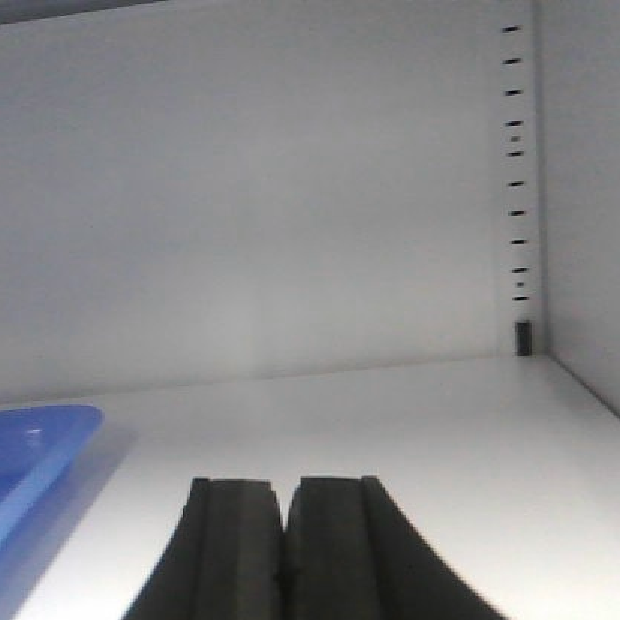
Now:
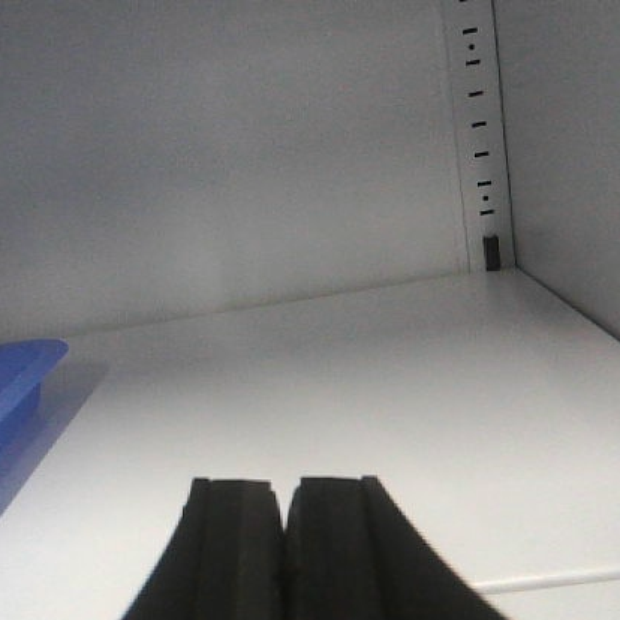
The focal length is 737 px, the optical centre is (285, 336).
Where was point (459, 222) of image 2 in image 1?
[491, 306]
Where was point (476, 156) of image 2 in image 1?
[512, 243]
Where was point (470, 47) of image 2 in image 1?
[513, 139]
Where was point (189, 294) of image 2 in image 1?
[222, 359]
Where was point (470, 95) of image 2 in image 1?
[510, 184]
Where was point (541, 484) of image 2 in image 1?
[572, 598]
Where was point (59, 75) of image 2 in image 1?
[114, 145]
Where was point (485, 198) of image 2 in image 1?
[520, 284]
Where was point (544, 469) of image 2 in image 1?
[575, 582]
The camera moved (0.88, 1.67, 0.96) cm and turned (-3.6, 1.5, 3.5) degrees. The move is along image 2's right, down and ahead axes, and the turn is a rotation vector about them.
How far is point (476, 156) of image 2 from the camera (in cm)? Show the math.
In image 1: (512, 243)
Lens distortion: small
Without the rotation = (512, 243) rotated by (3.6, -1.5, -3.5) degrees = (486, 183)
Disparity in y = 183 − 156 = 27 px
Pixels from centre = 183 − 336 = -153 px
Depth = (focal length × move down − pixels from centre × move ahead) ÷ disparity = (737 × 1.67 − (-153) × 0.96) ÷ 27 = (1230.79 − (-146.88)) ÷ 27 = 1377.67 ÷ 27 = 51.0 cm
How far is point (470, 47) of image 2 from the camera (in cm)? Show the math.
In image 1: (513, 139)
Lens distortion: small
Without the rotation = (513, 139) rotated by (3.6, -1.5, -3.5) degrees = (482, 77)
Disparity in y = 77 − 47 = 30 px
Pixels from centre = 77 − 336 = -259 px
Depth = (focal length × move down − pixels from centre × move ahead) ÷ disparity = (737 × 1.67 − (-259) × 0.96) ÷ 30 = (1230.79 − (-248.64)) ÷ 30 = 1479.43 ÷ 30 = 49.3 cm
